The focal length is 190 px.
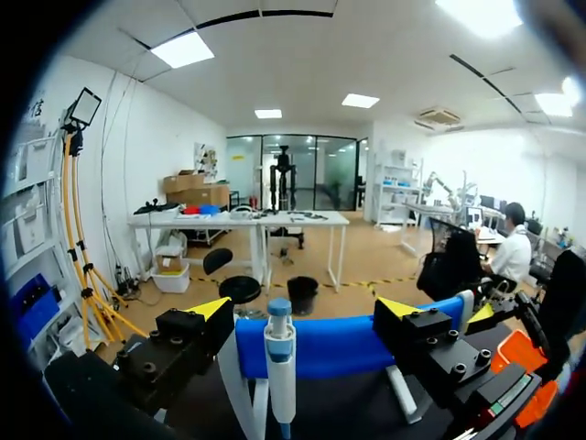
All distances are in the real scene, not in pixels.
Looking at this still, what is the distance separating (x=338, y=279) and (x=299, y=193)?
4.15 m

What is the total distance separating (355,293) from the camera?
185.1 centimetres

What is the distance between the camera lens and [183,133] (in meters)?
2.82

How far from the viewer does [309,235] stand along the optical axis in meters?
3.60

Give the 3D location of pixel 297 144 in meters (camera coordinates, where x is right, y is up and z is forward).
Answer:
(-0.150, 2.477, 5.306)

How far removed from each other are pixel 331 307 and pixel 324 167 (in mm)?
4638

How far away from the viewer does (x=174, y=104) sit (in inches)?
90.17

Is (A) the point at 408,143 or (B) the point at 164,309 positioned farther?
(A) the point at 408,143

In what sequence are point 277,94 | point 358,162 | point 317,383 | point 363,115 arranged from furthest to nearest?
1. point 358,162
2. point 363,115
3. point 277,94
4. point 317,383

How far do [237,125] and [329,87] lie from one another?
130.70 inches

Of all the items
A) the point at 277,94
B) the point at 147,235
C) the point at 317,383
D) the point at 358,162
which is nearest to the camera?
the point at 317,383

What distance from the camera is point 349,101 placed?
2.95 meters

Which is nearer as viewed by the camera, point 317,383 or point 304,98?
point 317,383

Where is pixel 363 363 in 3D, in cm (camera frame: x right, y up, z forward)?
(6.3, -14.0, 16.1)

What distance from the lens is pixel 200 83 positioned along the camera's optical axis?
2003 mm

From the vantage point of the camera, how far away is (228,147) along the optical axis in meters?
5.25

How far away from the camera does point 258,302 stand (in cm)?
171.2

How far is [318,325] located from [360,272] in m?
2.25

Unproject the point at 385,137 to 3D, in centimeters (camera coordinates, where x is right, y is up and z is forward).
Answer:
(197.3, 219.9, 397.2)

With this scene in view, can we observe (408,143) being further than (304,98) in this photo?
Yes

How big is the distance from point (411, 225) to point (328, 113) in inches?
132.47

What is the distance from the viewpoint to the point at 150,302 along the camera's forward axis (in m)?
1.43

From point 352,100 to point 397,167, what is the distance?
186.3 cm
